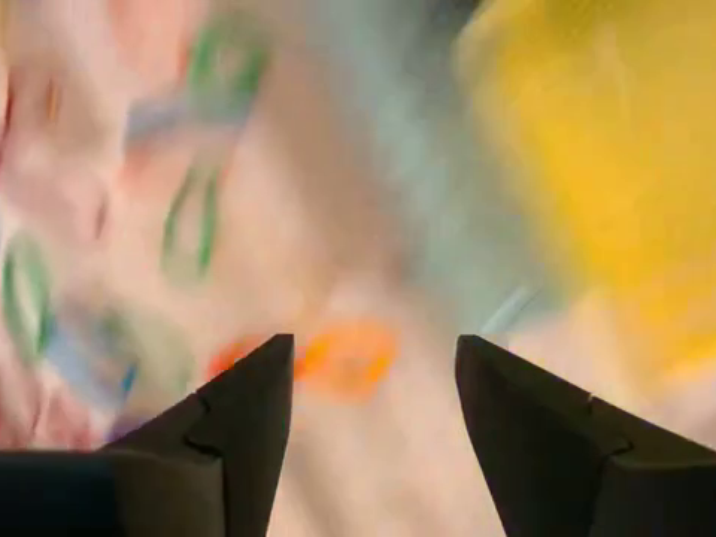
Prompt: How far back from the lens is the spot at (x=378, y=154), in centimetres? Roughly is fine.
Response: 31 cm from the camera.

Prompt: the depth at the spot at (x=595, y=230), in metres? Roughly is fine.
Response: Depth: 0.32 m.

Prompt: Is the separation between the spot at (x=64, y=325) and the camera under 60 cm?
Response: Yep.

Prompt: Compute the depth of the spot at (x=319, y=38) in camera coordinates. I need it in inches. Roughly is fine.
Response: About 12 in from the camera.

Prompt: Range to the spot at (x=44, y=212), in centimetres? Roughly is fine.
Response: Depth: 31 cm.

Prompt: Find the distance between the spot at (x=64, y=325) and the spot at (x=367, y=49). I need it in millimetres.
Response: roughly 273 mm

